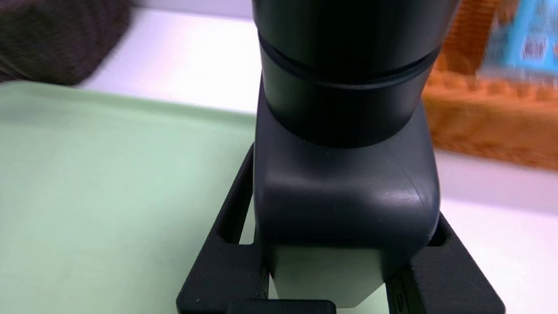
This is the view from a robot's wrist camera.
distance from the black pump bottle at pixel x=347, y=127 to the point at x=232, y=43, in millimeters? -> 326 millimeters
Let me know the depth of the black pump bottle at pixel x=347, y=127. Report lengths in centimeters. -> 5.7 centimeters
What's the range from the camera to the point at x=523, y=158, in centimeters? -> 23.0 centimeters
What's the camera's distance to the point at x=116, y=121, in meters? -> 0.279 meters
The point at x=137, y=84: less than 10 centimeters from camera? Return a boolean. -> false
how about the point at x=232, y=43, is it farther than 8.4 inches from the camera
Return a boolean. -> true
